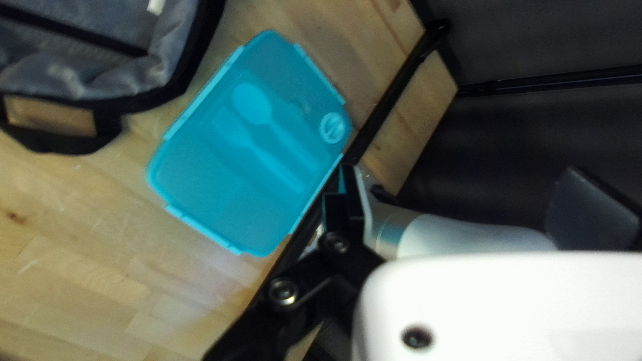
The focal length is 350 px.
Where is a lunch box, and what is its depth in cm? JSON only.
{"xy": [200, 157], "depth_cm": 37.1}
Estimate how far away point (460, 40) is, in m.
0.811
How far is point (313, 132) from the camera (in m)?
0.451
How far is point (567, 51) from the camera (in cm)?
69.3
